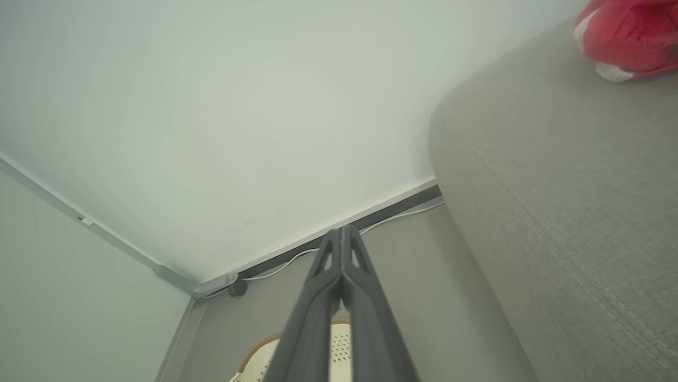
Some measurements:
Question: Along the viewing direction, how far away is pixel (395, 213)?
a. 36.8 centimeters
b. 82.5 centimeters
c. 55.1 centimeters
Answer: b

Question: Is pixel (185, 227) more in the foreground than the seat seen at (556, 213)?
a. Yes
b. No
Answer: b

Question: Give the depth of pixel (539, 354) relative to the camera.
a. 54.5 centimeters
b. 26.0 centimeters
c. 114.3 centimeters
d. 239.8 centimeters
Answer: b

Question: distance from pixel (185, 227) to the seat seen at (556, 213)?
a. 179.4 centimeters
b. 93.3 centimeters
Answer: b

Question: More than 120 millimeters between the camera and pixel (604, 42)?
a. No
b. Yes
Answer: b

